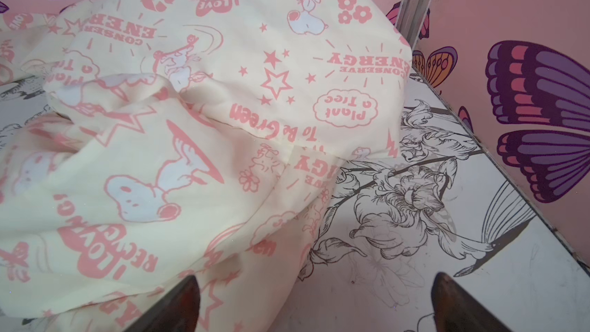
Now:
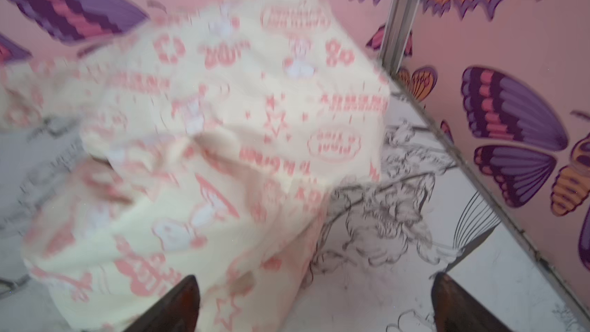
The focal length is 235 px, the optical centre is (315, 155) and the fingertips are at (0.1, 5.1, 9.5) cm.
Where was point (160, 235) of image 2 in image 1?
[117, 197]
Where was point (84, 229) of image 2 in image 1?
[15, 183]
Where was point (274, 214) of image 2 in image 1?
[269, 185]
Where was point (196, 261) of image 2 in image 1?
[166, 236]
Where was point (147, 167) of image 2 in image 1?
[105, 108]
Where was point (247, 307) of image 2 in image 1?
[230, 299]
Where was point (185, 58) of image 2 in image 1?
[173, 5]
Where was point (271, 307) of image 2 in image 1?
[261, 302]
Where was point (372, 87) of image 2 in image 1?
[392, 48]
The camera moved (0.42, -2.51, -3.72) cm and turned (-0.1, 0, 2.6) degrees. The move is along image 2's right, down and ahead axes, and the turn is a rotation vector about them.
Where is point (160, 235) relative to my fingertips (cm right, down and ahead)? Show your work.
Same point in image 1: (117, 197)
Lens distortion: small
Without the rotation = (117, 197) rotated by (0.1, 0, -2.6) degrees = (119, 206)
Parallax in x = 119 - 160 = -41 px
Pixels from centre = 119 - 315 = -196 px
Depth = (focal length × move right - pixels from centre × move ahead) / parallax = (235 × 0.42 - (-196) × (-3.72)) / (-41) = (98.7 - 729.12) / (-41) = -630.42 / (-41) = 15.4 cm
Right of the camera ≈ -10.2 cm
Down from the camera ≈ 4.9 cm
Offset = (right, down, depth) - fingertips = (-10.2, 4.9, 15.4) - (0.1, 5.1, 9.5) = (-10.3, -0.2, 5.9) cm
Is that point where the fingertips would close? no
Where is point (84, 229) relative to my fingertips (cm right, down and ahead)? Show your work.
Same point in image 1: (15, 183)
Lens distortion: small
Without the rotation = (15, 183) rotated by (0.1, 0, -2.6) degrees = (17, 196)
Parallax in x = 17 - 84 = -67 px
Pixels from centre = 17 - 315 = -298 px
Depth = (focal length × move right - pixels from centre × move ahead) / parallax = (235 × 0.42 - (-298) × (-3.72)) / (-67) = (98.7 - 1108.56) / (-67) = -1009.86 / (-67) = 15.1 cm
Right of the camera ≈ -14.9 cm
Down from the camera ≈ 4.5 cm
Offset = (right, down, depth) - fingertips = (-14.9, 4.5, 15.1) - (0.1, 5.1, 9.5) = (-15.0, -0.6, 5.6) cm
Is that point where the fingertips would close? no
